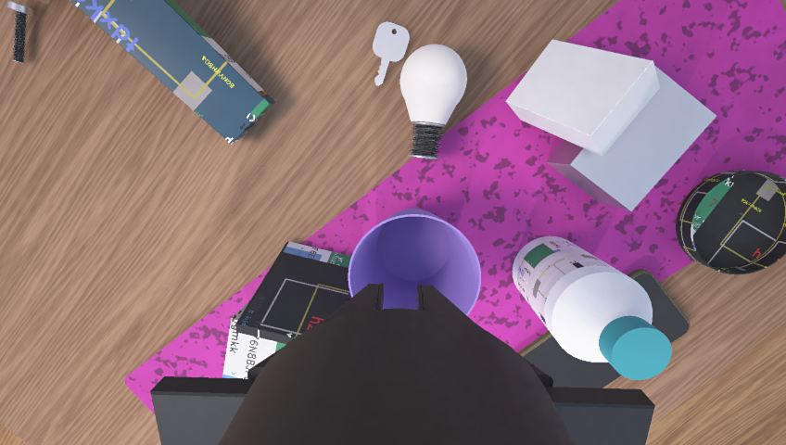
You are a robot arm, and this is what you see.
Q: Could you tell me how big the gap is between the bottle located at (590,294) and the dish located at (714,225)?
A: 7.7 cm.
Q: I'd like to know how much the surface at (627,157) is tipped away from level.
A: 0°.
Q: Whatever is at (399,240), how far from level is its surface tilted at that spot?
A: 0°.
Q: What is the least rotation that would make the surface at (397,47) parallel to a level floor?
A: 0°.
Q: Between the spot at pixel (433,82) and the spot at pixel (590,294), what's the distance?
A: 16.6 cm.
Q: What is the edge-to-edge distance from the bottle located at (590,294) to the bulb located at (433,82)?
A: 10.6 cm.
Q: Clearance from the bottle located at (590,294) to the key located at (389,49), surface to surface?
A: 18.0 cm.
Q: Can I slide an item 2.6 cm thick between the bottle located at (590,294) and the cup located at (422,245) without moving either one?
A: Yep.
